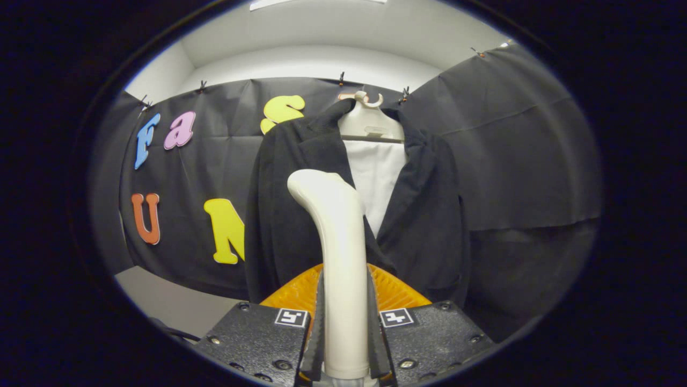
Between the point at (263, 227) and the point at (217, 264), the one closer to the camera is the point at (263, 227).
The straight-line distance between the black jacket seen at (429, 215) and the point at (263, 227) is 29.0 cm.
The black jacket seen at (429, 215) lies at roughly 28.2 cm from the camera.
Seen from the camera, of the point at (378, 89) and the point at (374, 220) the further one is the point at (378, 89).
